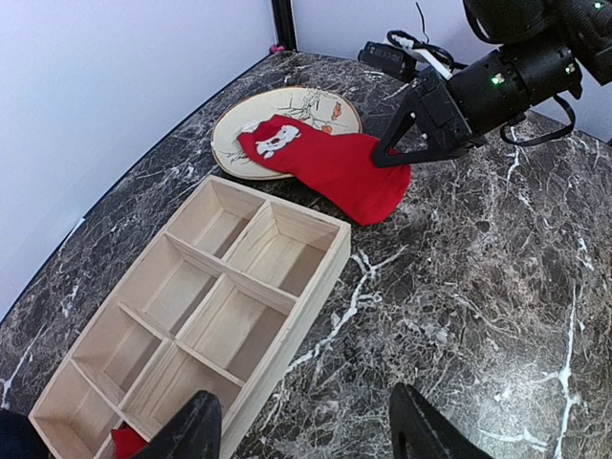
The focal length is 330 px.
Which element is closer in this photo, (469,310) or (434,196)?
(469,310)

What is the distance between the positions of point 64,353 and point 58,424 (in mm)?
89

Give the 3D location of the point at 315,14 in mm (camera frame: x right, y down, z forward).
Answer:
(35, -465, 603)

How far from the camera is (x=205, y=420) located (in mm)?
75

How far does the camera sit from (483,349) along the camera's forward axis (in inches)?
9.54

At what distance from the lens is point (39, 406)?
0.200m

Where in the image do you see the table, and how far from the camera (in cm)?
(421, 215), 33.4 cm

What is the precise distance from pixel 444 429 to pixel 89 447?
0.323 metres

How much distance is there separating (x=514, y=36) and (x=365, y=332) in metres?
0.264

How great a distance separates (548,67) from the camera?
17.3 cm

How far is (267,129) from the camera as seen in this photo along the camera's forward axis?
416 millimetres

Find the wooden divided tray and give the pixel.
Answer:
(288,316)

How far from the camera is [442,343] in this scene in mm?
253

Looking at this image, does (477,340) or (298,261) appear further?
(298,261)

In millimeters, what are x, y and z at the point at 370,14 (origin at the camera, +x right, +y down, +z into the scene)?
(140, -419, 533)

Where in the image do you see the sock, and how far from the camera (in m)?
(330, 167), 0.336 m

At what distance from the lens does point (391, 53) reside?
0.253 meters

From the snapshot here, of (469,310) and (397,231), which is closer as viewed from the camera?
(469,310)

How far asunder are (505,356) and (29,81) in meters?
0.599

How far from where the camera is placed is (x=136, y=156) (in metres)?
0.479
